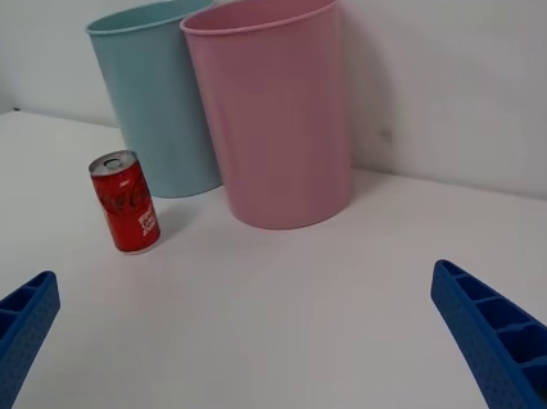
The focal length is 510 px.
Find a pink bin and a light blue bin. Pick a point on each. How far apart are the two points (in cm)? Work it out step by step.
Pink bin: pixel (272, 90), depth: about 46.9 cm
Light blue bin: pixel (145, 67), depth: about 56.8 cm
Gap in the image plane: about 14.1 cm
Depth gap = 56.8 - 46.9 = 9.9 cm
Straight-line distance = sqrt(gap in the image plane^2 + depth gap^2) = sqrt(14.1^2 + 9.9^2) = 17.2 cm
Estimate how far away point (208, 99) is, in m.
0.516
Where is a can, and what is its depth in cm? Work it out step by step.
Pixel: (122, 190)
Edge pixels: (109, 154), (143, 248)
Size in the image = sqrt((143 - 109)^2 + (248 - 154)^2) = 100 px
Physical size: about 10.8 cm
Depth = focal length * physical size / size in the image = 510 * 10.8 / 100 = 55.1 cm
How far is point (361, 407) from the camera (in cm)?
34.2
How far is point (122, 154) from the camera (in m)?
0.547
